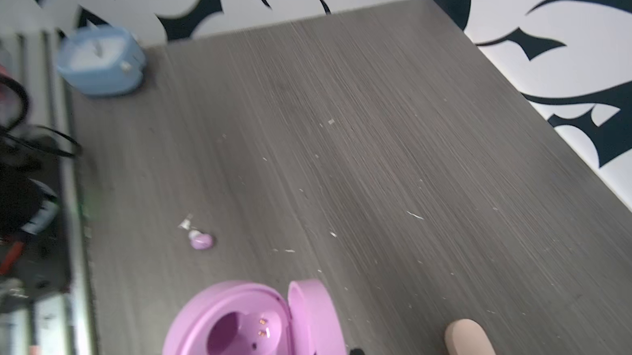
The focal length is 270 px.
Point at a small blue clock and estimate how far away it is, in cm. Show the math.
Position in the image: (100, 67)
Edges: (100, 25), (102, 96)
Size in the image = sqrt((102 - 100)^2 + (96 - 25)^2) = 71 px
Physical size: about 10.1 cm
Depth = focal length * physical size / size in the image = 270 * 10.1 / 71 = 38.4 cm
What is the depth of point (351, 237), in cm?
34.7
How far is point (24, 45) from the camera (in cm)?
42.2
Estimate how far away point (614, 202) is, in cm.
43.1
